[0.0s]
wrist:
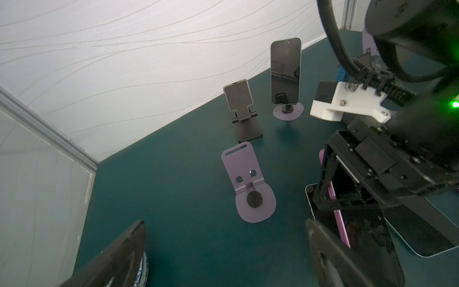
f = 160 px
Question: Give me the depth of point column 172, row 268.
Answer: 12.6 inches

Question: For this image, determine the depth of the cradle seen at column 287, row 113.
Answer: 19.1 inches

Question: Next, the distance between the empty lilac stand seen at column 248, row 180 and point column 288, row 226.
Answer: 4.0 inches

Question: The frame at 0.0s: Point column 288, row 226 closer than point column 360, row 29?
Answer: yes

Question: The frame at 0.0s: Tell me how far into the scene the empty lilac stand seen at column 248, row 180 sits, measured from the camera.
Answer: 12.4 inches

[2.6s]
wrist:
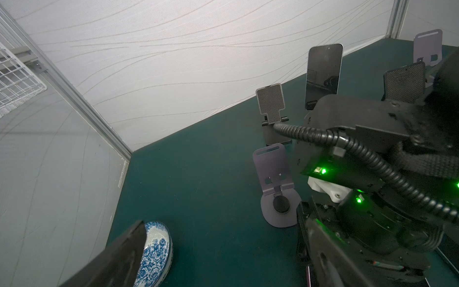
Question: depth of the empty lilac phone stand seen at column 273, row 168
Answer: 12.0 inches

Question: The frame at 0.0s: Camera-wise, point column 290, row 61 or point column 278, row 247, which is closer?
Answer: point column 278, row 247

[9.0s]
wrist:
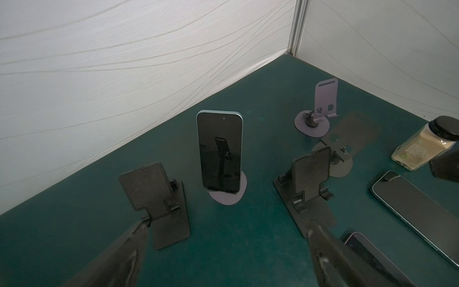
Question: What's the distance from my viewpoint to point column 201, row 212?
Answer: 13.4 inches

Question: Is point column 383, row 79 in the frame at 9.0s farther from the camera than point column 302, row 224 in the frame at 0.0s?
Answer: yes

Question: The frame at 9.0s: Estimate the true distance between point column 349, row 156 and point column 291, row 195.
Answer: 5.0 inches

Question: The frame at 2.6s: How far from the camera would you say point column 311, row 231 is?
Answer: 3.7 inches

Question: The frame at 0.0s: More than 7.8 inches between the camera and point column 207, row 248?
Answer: yes

